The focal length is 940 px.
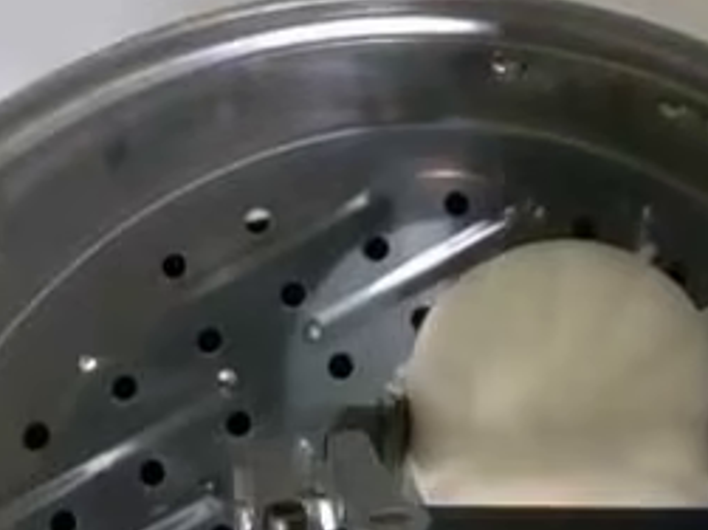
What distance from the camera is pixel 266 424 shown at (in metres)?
0.251

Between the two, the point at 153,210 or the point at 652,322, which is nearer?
the point at 652,322

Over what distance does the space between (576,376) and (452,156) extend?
6.7cm

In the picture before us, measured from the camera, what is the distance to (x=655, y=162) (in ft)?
0.759

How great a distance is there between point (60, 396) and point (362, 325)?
0.079 meters

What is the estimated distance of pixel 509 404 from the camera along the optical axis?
0.233m

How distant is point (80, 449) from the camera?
25.7 cm

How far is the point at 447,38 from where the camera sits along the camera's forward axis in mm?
194

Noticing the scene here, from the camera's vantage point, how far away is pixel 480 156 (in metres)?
0.248

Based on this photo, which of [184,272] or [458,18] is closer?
[458,18]

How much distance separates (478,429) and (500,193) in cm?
6.3

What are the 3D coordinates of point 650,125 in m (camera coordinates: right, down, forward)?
(0.071, -0.033, 0.214)

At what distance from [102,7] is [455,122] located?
259mm

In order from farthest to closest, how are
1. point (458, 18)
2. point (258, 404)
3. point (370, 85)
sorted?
point (258, 404)
point (370, 85)
point (458, 18)

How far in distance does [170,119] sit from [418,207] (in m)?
0.070

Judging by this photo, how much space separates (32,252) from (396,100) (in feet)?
0.314

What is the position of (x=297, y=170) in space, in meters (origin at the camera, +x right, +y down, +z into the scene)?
(-0.014, -0.026, 0.256)

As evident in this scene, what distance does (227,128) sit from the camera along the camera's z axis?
23.4cm

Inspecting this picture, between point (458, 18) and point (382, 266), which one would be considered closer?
point (458, 18)

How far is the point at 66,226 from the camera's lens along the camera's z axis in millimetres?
246

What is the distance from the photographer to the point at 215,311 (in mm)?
258

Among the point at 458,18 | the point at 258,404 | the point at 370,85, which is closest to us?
the point at 458,18

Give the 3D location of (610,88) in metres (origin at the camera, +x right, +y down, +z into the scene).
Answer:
(0.058, -0.040, 0.204)
